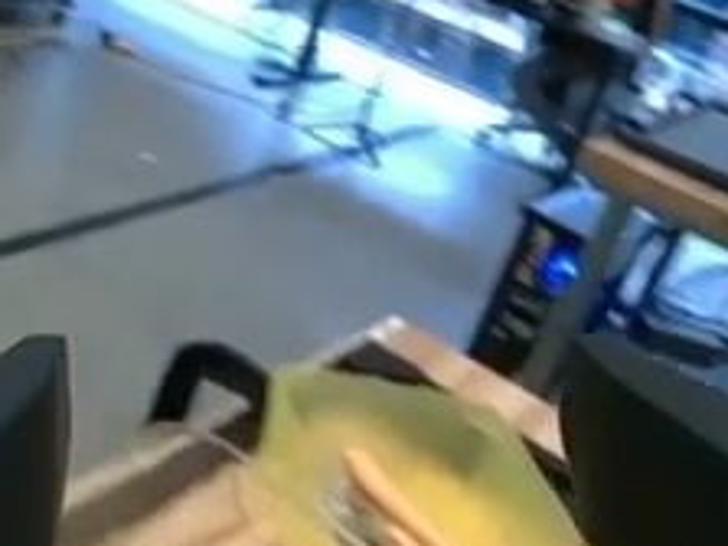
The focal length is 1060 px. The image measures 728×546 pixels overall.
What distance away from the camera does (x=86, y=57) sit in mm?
4293

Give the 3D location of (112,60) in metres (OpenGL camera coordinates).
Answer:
(-1.076, 0.904, -4.366)

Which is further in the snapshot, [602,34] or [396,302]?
[602,34]

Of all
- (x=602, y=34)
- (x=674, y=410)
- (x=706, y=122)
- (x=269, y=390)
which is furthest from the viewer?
(x=602, y=34)

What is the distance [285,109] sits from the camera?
459.0 cm

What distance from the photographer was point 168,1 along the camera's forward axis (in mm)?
5374

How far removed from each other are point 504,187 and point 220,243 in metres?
1.839

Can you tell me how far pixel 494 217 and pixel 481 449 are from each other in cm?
344.6

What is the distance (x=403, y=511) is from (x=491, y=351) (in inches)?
85.88

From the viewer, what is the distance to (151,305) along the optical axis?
270.6cm

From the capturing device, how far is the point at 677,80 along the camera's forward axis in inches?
183.42

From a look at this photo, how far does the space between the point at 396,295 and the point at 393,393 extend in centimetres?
244.4

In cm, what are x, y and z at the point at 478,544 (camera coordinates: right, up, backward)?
(7.8, -19.3, -79.0)

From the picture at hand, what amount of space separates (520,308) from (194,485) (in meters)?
2.255

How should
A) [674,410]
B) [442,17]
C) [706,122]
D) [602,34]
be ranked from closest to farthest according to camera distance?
[674,410], [706,122], [602,34], [442,17]

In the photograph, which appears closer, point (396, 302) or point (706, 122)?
point (706, 122)

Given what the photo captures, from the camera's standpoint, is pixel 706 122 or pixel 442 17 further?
pixel 442 17

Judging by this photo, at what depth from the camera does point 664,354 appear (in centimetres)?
305.6

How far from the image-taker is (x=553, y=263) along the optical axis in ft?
9.416

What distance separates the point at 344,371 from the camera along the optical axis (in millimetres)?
909

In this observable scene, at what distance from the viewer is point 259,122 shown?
4.327m

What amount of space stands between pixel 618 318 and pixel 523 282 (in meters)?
0.366

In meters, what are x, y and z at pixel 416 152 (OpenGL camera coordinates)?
(0.211, 0.532, -4.674)
